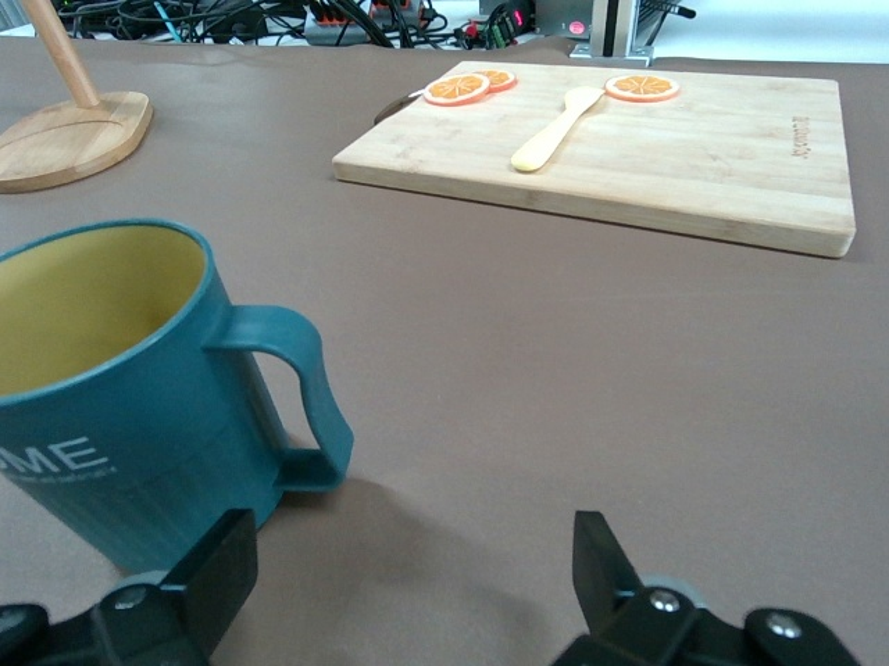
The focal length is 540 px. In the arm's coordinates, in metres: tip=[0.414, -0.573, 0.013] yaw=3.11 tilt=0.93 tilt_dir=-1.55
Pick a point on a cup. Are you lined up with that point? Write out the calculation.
Cup: pixel (143, 429)
Going straight down, the gripper lands at: (424, 577)
Gap right in the image ≈ -0.065 m
Gap up in the image ≈ 0.008 m
Image right, in the arm's axes = (cos(yaw), sin(yaw)) = (cos(3.11), sin(3.11)) = (-1.000, 0.032)
Image up, in the arm's axes = (-sin(yaw), cos(yaw)) = (-0.032, -1.000)
Move = gap right × image right + gap up × image up = -0.065 × (-1.000, 0.032) + 0.008 × (-0.032, -1.000) = (0.065, -0.010) m
Target = tip + move = (0.414, -0.573) + (0.065, -0.010) = (0.479, -0.583) m
Length of the move = √(0.065² + (-0.010)²) = 0.066 m
Lined up (within 0.02 m)? 0.066 ≥ 0.02, so no
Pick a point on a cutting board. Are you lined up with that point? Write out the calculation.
Cutting board: pixel (736, 160)
Going straight down, the gripper lands at: (424, 577)
Gap right in the image ≈ 0.198 m
Gap up in the image ≈ 0.247 m
Image right, in the arm's axes = (cos(yaw), sin(yaw)) = (cos(3.11), sin(3.11)) = (-1.000, 0.032)
Image up, in the arm's axes = (-sin(yaw), cos(yaw)) = (-0.032, -1.000)
Move = gap right × image right + gap up × image up = 0.198 × (-1.000, 0.032) + 0.247 × (-0.032, -1.000) = (-0.206, -0.241) m
Target = tip + move = (0.414, -0.573) + (-0.206, -0.241) = (0.208, -0.814) m
Length of the move = √((-0.206)² + (-0.241)²) = 0.317 m
Lined up (within 0.02 m)? 0.317 ≥ 0.02, so no
